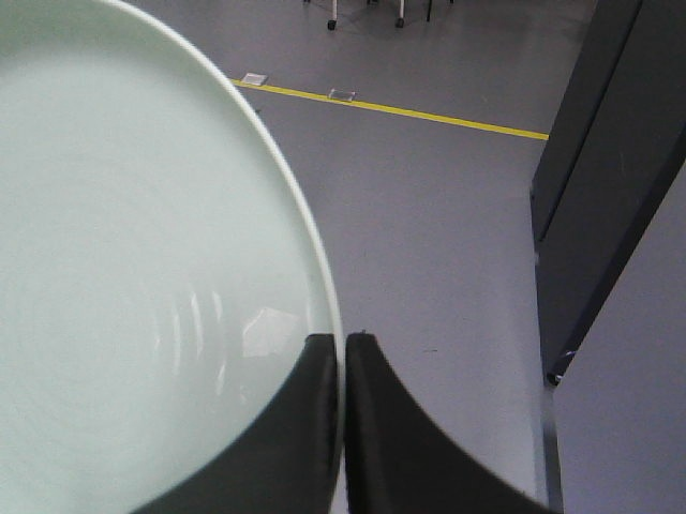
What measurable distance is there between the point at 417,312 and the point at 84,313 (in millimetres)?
1405

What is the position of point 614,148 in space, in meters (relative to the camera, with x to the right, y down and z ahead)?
(0.607, -0.201, 1.178)

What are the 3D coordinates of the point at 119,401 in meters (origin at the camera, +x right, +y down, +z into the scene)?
(-0.062, 0.046, 0.150)

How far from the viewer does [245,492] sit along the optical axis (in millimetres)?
61

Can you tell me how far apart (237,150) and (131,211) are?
0.121 ft

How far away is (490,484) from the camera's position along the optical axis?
6.5cm

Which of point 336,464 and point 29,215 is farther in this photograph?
point 29,215

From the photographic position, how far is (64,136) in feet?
0.486

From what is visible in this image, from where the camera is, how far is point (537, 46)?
3.299 meters

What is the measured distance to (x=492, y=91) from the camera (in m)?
2.725

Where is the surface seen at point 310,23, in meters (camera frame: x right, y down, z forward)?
(-0.192, -1.356, 3.327)

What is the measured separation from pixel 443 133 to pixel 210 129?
230.2 cm

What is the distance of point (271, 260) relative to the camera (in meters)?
0.136

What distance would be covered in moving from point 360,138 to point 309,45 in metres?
1.053

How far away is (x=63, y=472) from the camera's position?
6.01 inches

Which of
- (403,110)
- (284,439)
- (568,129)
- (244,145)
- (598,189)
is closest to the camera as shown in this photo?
(284,439)

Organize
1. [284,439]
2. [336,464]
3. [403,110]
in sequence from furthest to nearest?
1. [403,110]
2. [336,464]
3. [284,439]

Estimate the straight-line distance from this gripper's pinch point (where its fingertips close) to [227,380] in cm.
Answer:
3.7

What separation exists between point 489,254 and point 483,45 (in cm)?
198.4

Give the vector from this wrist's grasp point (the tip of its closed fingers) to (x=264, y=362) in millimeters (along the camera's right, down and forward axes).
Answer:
(-20, 2, 17)

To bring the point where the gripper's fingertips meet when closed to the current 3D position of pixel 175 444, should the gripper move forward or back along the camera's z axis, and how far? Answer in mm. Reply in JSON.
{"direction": "forward", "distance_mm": 25}

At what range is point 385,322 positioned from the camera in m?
1.473

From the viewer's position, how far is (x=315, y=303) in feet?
0.431

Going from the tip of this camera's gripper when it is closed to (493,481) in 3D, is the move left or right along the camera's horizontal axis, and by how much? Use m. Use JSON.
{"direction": "right", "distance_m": 0.018}

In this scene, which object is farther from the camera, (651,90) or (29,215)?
(651,90)

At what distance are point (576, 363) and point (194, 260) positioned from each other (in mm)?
1133

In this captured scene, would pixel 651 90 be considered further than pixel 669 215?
Yes
